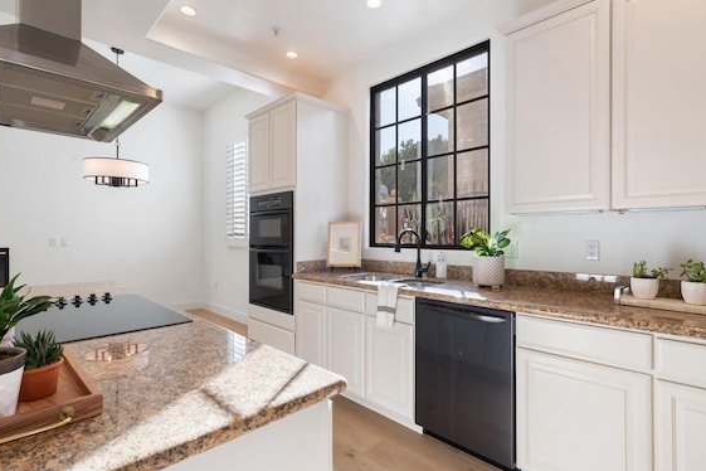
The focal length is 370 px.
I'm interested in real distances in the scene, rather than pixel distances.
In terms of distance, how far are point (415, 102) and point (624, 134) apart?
178cm

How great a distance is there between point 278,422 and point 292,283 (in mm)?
2457

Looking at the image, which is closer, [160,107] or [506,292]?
[506,292]

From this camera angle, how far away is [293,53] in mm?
3443

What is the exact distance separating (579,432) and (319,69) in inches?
142

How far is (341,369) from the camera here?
273cm

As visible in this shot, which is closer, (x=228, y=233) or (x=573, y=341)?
(x=573, y=341)

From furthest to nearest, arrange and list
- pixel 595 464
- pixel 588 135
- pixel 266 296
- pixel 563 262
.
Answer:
pixel 266 296 → pixel 563 262 → pixel 588 135 → pixel 595 464

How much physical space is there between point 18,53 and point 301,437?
1532mm

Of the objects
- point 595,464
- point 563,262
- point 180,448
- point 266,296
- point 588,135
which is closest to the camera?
point 180,448

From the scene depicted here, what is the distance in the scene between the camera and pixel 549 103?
202 centimetres

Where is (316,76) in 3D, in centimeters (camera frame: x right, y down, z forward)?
(-37, -164, 392)

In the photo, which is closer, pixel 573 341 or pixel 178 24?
pixel 573 341

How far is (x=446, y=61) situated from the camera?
2992mm

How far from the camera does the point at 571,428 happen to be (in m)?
1.61

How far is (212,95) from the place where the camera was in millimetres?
5586

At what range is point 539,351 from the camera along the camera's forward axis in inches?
67.1

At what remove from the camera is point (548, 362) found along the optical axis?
167 centimetres

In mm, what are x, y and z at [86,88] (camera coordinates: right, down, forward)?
(-1039, -570, 1515)

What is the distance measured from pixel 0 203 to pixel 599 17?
20.7ft

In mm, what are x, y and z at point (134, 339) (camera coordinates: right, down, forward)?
(-746, 357, 1286)

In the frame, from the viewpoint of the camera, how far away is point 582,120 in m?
1.90

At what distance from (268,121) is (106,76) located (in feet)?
7.11
